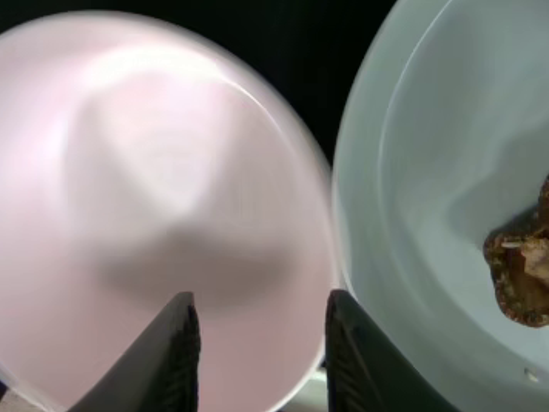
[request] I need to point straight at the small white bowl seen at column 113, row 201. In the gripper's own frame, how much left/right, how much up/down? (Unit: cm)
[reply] Left: 5.1 centimetres; down: 2.1 centimetres.
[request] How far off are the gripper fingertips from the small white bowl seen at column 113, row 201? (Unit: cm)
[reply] 9.1 centimetres.
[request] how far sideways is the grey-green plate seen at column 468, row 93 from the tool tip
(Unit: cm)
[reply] Right: 5.8 centimetres.
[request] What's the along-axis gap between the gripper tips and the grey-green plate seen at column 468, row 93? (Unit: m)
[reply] 0.064 metres.
